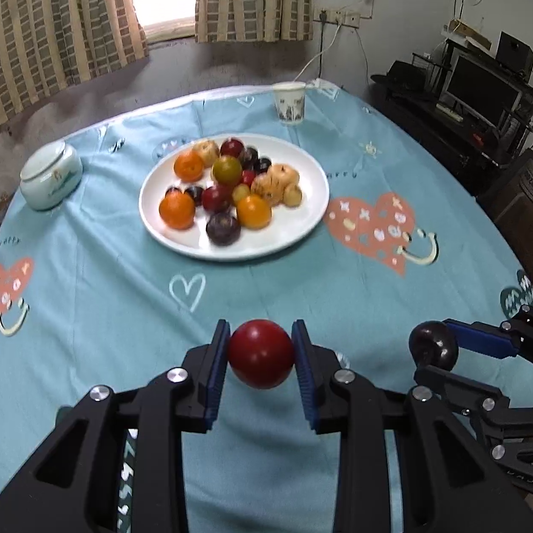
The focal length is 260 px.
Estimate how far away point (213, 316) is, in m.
0.261
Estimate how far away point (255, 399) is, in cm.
21.5
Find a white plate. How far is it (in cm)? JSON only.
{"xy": [288, 222], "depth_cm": 32.4}
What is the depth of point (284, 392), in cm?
21.9
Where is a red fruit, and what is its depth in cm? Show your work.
Position in the image: (261, 354)
Opposite edges: (232, 334), (290, 373)
Apparent size = sqrt((290 - 232)**2 + (373 - 334)**2) = 70 px
Actual size ~ 3.0 cm
Distance = focal length * actual size / apparent size = 260 * 3.0 / 70 = 11.1 cm
